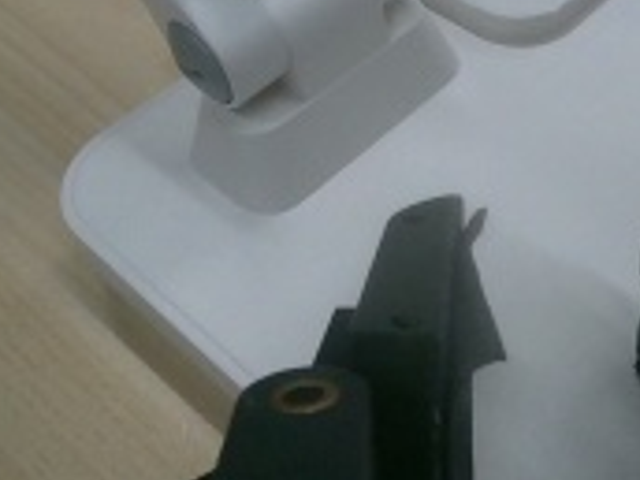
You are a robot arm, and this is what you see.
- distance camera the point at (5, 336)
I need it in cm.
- around 14.7cm
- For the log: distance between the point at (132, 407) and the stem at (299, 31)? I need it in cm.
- around 6.3cm
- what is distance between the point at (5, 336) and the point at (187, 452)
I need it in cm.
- around 4.0cm
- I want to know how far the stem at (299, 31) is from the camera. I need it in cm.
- around 11.7cm
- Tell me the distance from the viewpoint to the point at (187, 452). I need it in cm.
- around 12.7cm
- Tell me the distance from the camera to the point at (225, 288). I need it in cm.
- around 12.3cm
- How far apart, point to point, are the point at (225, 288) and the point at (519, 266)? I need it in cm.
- around 4.3cm
